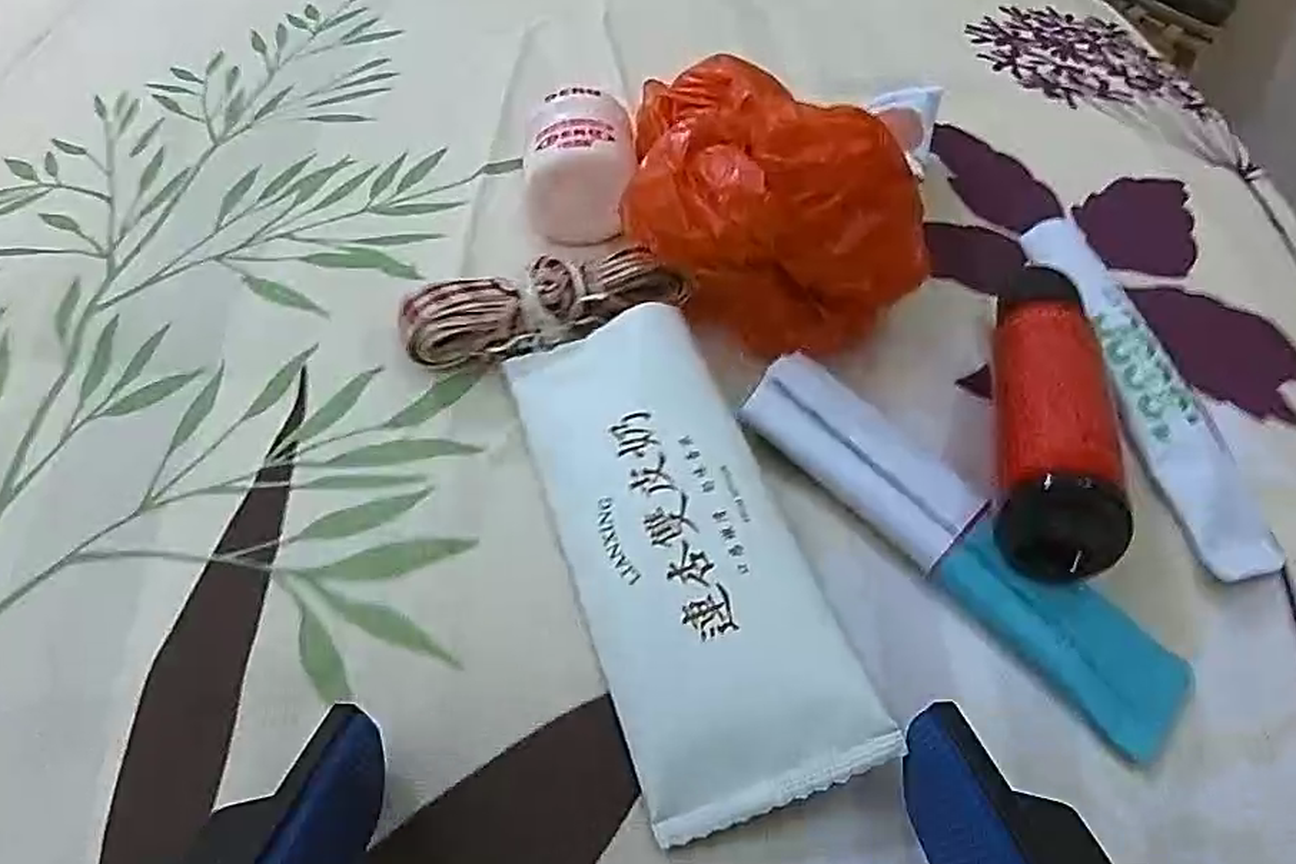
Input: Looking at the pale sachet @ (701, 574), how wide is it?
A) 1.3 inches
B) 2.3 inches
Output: A
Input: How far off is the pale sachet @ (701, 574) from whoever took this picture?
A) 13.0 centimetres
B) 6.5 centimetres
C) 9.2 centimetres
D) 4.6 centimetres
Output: A
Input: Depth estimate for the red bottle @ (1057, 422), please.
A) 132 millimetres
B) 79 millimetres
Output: A
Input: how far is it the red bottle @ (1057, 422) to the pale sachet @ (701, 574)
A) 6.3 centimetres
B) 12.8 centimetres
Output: A
